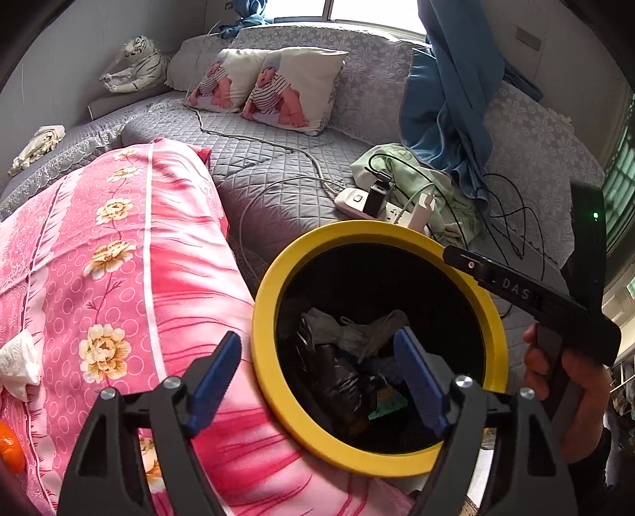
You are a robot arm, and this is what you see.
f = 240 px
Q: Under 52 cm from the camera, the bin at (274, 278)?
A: Yes
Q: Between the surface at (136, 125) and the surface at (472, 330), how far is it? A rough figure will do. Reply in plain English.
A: Straight line: 134 cm.
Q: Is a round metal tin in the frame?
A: No
